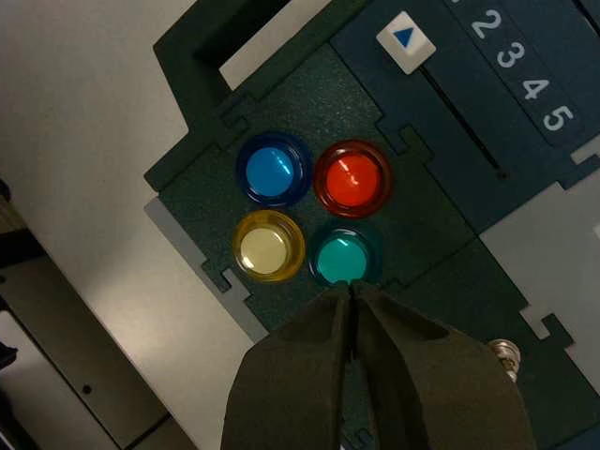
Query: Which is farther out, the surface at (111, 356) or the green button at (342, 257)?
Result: the surface at (111, 356)
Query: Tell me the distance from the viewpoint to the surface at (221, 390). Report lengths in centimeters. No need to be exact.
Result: Depth: 30 cm.
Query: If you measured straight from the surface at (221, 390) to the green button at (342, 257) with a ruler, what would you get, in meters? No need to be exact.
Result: approx 0.19 m
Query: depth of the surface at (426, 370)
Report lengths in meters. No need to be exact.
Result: Roughly 0.07 m.
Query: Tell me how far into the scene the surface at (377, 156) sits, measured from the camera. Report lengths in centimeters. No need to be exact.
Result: Depth: 16 cm.
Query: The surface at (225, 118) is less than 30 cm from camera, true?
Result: Yes.
